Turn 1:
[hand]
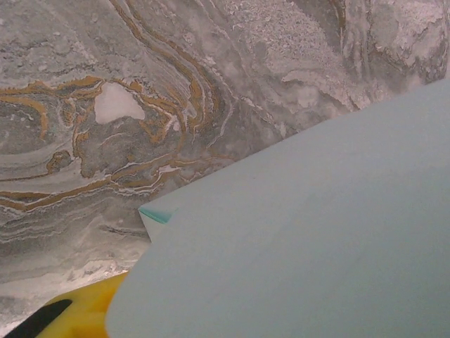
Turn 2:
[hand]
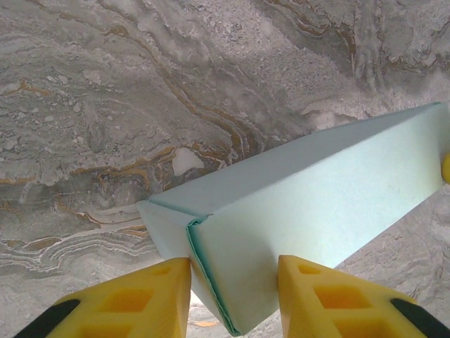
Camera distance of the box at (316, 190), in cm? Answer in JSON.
{"answer_cm": 10.5}

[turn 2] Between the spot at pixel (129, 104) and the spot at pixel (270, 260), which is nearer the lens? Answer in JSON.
{"answer": "spot at pixel (270, 260)"}

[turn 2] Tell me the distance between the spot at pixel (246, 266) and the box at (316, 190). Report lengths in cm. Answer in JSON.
{"answer_cm": 4.0}

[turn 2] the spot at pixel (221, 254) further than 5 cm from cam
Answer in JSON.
{"answer": true}

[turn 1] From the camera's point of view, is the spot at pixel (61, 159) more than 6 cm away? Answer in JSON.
{"answer": true}

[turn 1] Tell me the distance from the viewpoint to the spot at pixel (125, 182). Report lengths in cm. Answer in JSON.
{"answer_cm": 12.4}

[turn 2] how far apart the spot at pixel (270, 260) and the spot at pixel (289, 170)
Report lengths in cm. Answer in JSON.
{"answer_cm": 3.6}

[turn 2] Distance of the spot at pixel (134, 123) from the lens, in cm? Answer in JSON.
{"answer_cm": 17.3}

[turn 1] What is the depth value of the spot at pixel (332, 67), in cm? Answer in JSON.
{"answer_cm": 21.8}

